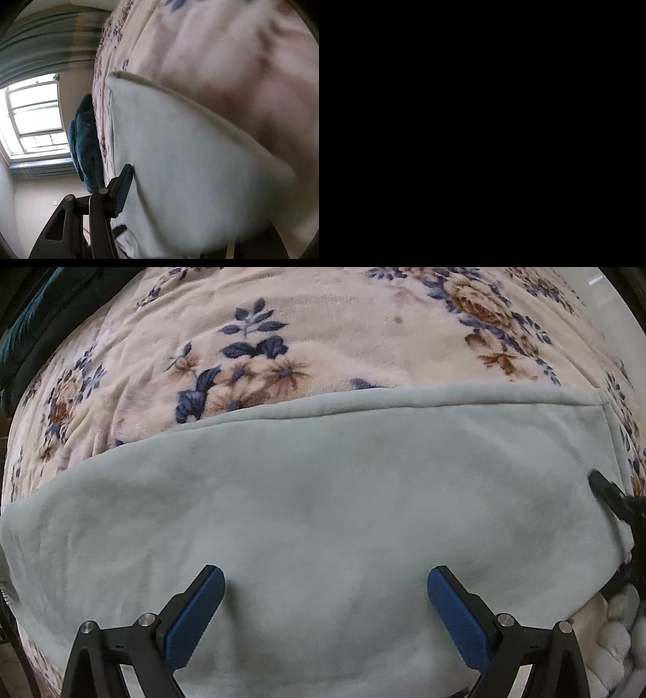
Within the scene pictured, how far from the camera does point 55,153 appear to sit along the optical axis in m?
1.644

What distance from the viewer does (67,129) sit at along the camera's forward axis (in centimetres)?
143.9

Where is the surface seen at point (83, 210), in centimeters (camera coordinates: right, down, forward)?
(-5.6, 5.8, 6.2)

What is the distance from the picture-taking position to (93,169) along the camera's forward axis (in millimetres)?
742

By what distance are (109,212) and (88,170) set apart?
0.862m

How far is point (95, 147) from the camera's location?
30.78 inches

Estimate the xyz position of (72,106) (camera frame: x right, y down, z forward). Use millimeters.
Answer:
(-1159, -314, 1309)

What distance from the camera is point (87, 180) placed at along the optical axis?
2.606 ft

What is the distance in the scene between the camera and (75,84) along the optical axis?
115.6cm

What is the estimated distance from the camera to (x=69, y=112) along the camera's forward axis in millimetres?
1327

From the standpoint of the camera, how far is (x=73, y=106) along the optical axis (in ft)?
4.314

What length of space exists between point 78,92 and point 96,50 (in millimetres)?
584

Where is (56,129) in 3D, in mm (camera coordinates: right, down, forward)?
(-1738, -31, 1529)

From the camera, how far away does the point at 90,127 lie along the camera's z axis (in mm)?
861

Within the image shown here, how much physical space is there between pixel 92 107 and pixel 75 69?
0.569 meters

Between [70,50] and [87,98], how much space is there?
59.9 centimetres

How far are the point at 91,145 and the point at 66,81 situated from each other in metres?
0.982
